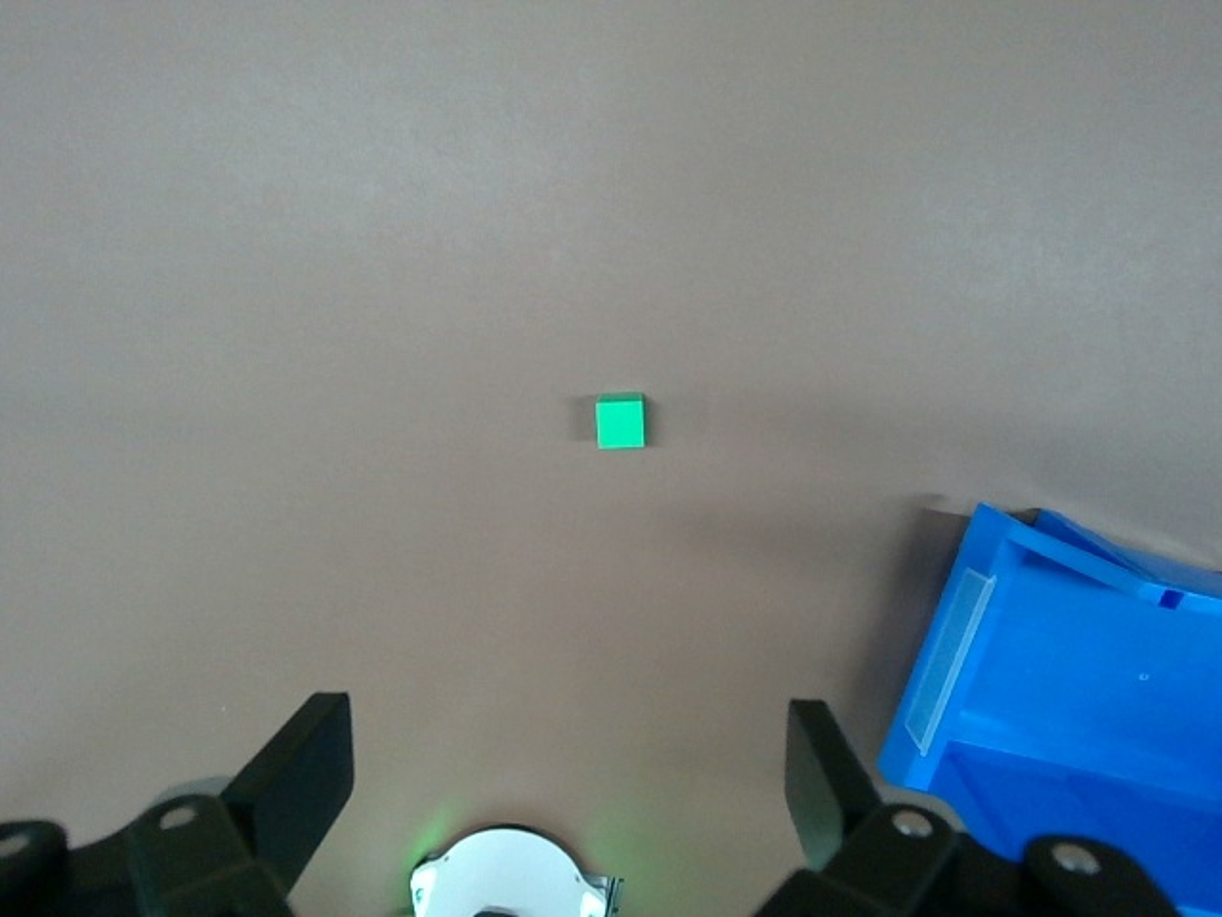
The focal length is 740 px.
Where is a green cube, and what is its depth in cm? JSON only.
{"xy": [617, 411], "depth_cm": 56.7}
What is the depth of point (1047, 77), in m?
0.52
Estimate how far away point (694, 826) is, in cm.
68.6
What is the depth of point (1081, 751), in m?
0.65
